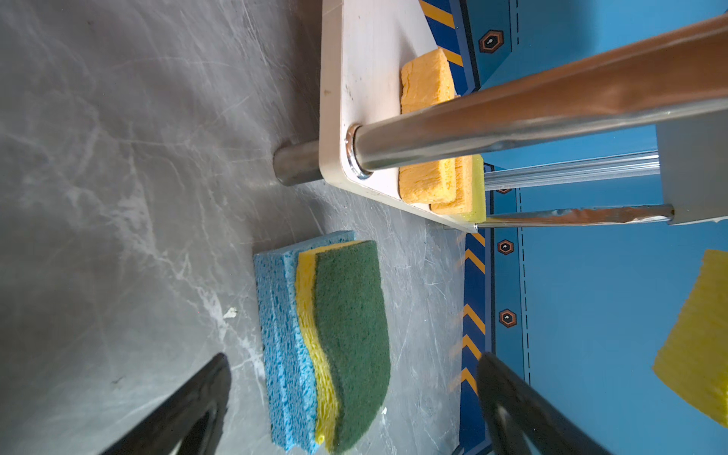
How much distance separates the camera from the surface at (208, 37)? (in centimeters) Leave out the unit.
14.3
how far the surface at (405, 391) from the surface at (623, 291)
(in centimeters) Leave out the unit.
65.4
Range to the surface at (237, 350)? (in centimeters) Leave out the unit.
15.2
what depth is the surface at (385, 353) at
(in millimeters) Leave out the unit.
192
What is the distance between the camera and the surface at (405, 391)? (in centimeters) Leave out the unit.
36.0
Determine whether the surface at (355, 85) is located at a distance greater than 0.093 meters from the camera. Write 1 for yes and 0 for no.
1
